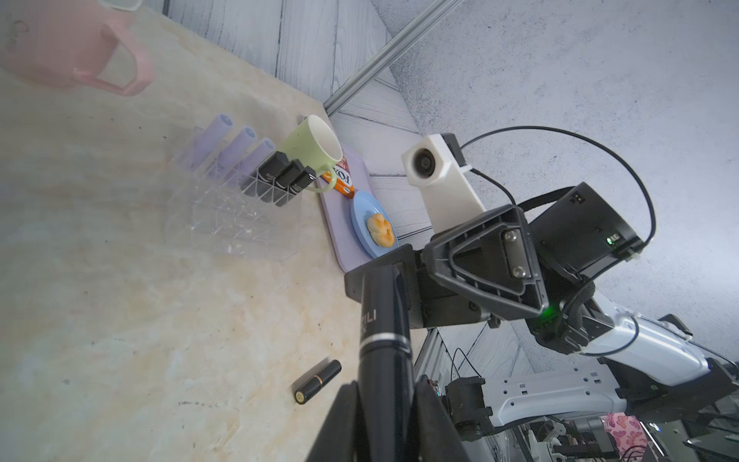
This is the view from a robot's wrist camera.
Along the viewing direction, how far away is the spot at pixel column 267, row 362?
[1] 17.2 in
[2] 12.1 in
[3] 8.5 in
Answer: 2
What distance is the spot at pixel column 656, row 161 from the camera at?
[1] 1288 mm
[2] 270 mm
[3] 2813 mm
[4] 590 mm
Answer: 4
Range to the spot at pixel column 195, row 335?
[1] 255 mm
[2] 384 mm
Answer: 1
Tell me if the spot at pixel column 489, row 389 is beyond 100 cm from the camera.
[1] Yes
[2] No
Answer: 2
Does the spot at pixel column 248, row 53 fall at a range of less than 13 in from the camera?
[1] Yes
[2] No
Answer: 2
